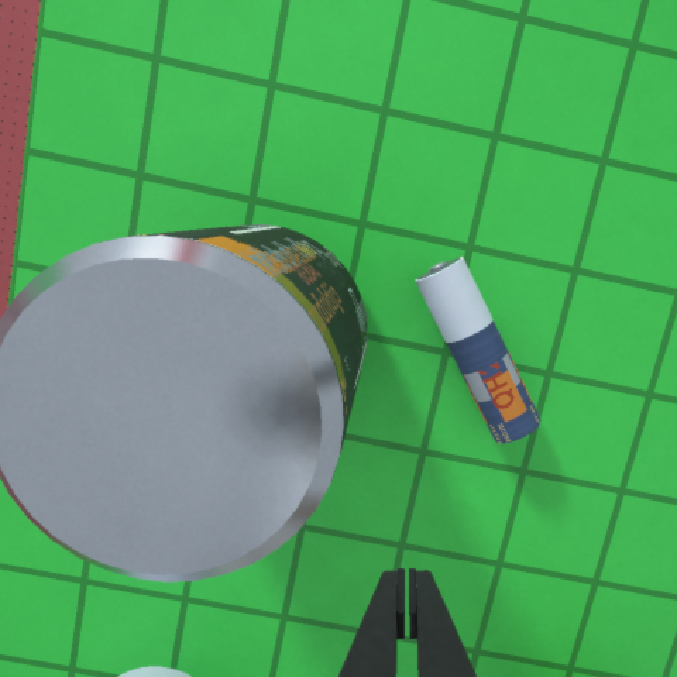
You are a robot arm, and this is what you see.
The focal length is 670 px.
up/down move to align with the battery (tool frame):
up: 2.5 centimeters
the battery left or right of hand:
right
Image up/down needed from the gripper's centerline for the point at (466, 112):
up
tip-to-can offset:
left: 4.6 centimeters, then up: 3.6 centimeters, then forward: 0.7 centimeters
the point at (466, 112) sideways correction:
right: 2.1 centimeters
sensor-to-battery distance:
22.7 centimeters
